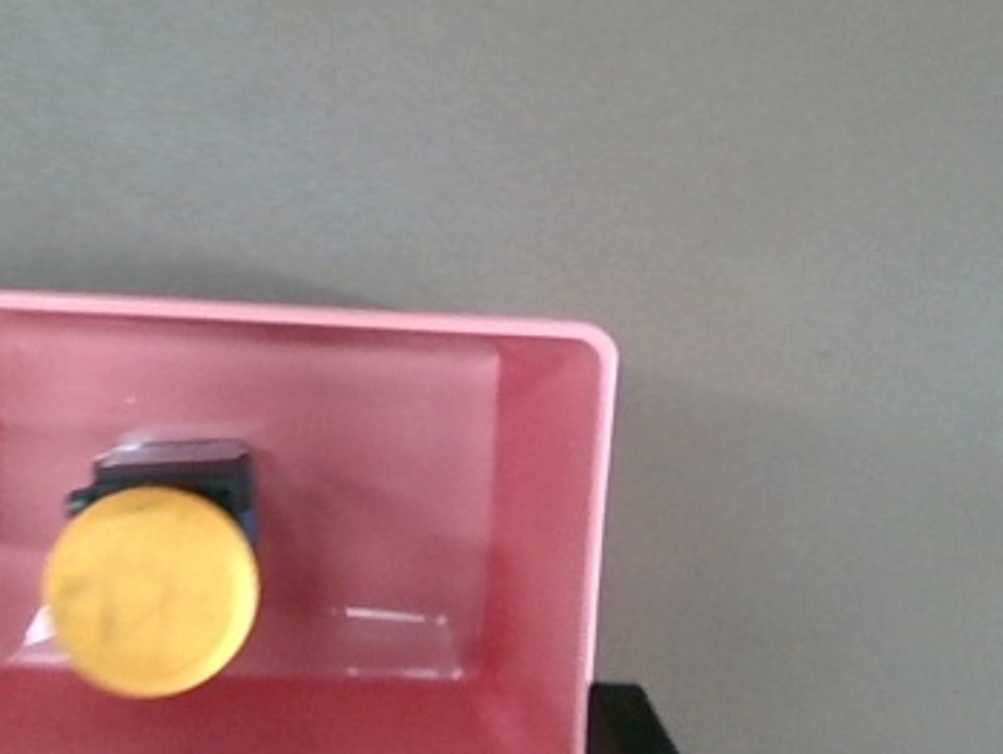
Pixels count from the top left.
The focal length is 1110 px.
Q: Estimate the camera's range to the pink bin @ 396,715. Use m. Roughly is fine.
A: 0.28 m
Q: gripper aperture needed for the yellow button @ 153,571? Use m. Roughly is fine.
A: 0.04 m
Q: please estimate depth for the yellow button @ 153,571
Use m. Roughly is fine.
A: 0.20 m
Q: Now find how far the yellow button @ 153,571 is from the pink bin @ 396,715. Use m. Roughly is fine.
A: 0.10 m
